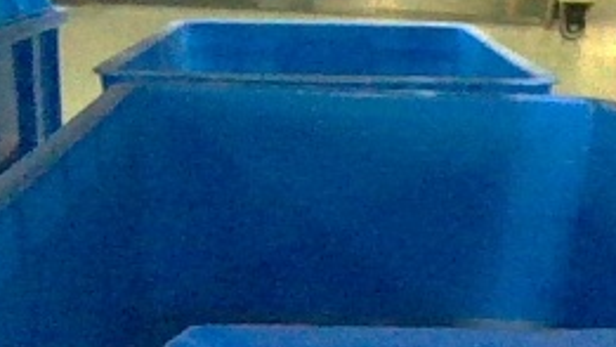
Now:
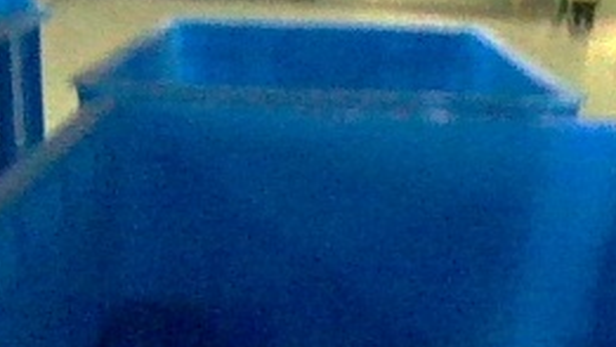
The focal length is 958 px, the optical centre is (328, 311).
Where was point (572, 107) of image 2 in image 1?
[545, 86]
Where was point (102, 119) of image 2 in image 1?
[127, 96]
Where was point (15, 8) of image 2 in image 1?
[36, 11]
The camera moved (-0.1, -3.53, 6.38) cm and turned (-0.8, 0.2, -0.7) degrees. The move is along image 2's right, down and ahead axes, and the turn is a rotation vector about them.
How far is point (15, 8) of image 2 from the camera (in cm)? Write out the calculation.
Match in image 1: (36, 11)
Lens distortion: small
Corrected for the turn = (36, 11) rotated by (0.8, -0.2, 0.7) degrees = (35, -8)
Disparity in x = 35 - 15 = 20 px
Pixels from centre = 35 - 328 = -293 px
Depth = (focal length · move right - pixels from centre · move ahead) / disparity = (958 · (-0.1) - (-293) · 6.38) / 20 = (-95.8 - (-1869.34)) / 20 = 1773.54 / 20 = 88.7 cm
